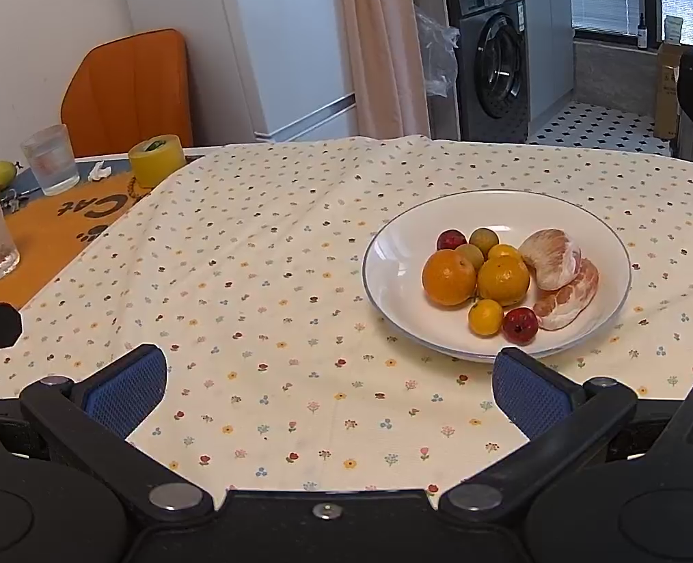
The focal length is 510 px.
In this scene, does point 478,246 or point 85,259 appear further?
point 85,259

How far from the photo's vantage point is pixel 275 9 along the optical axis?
1.06m

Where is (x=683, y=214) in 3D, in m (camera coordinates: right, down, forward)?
(0.342, -0.059, 0.431)

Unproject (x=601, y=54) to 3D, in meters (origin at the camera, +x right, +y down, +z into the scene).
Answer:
(1.399, -1.190, 2.317)

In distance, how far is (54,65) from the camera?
1179mm

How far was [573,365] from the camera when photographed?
314 mm

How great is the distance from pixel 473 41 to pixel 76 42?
1.34 m

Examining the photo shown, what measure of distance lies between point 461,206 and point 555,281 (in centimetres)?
13.3

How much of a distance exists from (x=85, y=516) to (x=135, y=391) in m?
0.06

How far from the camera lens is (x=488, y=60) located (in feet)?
5.78

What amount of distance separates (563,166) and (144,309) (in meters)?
0.48

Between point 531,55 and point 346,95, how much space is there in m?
1.21

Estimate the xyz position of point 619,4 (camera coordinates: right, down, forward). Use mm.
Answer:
(1504, -1447, 2169)

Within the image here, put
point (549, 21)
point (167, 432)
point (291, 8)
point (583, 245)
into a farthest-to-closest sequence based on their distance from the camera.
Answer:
point (549, 21), point (291, 8), point (583, 245), point (167, 432)

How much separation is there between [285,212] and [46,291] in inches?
11.13

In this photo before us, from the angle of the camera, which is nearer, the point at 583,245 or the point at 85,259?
the point at 583,245

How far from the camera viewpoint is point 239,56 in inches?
42.26

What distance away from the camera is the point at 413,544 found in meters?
0.05

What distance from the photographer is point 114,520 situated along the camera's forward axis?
5.1 centimetres

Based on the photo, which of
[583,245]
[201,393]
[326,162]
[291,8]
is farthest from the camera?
[291,8]

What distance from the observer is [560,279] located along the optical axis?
34.2cm

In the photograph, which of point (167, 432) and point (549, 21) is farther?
point (549, 21)

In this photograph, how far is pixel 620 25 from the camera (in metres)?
2.24
